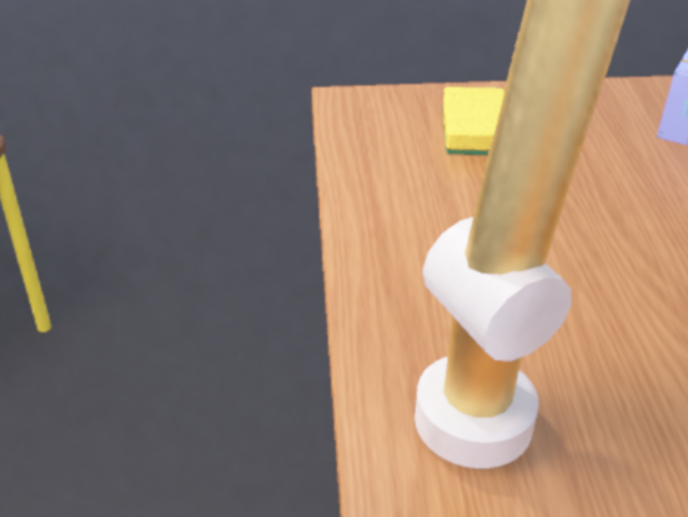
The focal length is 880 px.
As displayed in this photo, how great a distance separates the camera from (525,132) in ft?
1.53

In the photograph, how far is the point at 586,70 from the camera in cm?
44.4

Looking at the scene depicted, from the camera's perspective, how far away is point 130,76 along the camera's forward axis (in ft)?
9.00

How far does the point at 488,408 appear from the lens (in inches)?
23.03

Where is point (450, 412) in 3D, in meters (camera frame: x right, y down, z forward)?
(0.071, 0.103, 0.594)

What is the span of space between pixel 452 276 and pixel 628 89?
1.910ft

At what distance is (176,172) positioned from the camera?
231.9 cm

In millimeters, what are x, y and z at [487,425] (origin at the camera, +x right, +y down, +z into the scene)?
(94, 110, 585)

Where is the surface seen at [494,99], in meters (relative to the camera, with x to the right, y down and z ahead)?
(0.159, -0.167, 0.947)

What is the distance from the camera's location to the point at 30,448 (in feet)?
5.22

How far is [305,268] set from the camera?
6.601 ft

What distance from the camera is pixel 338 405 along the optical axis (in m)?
0.64

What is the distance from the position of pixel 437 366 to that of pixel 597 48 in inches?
10.45

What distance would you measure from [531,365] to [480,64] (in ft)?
7.41

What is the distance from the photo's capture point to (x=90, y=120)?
2528 mm
